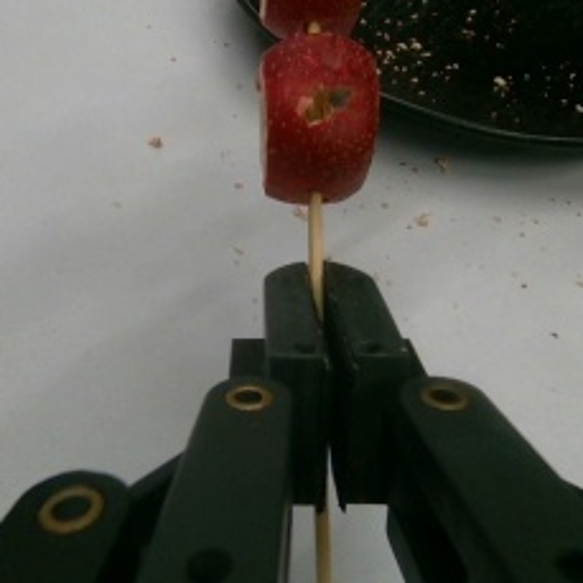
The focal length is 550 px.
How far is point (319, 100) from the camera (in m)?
0.089
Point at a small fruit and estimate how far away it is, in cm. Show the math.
Location: (319, 85)
Endpoints: (315, 33), (325, 198)
Size in pixels = √((325 - 315)² + (198 - 33)²) = 165 px
Physical size ≈ 2.7 cm
Distance = focal length × physical size / size in pixels = 550 × 2.7 / 165 = 9.0 cm
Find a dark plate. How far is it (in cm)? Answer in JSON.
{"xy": [535, 57], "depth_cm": 22.1}
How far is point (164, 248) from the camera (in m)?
0.159
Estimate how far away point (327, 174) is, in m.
0.095
